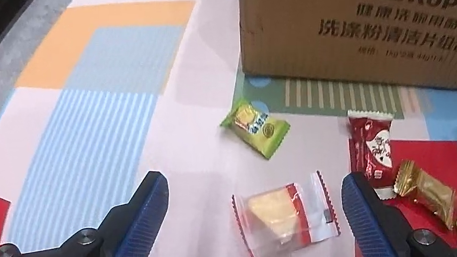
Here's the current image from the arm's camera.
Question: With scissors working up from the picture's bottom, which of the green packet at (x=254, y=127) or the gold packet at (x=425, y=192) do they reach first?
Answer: the gold packet

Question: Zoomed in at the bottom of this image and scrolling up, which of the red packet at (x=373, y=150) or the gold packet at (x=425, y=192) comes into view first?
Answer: the gold packet

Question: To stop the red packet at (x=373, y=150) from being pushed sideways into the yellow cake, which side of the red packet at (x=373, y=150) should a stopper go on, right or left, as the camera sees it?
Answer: left

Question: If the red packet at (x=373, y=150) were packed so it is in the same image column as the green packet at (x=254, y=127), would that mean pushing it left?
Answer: yes

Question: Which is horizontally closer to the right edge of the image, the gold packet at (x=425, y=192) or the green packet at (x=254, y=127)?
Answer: the gold packet

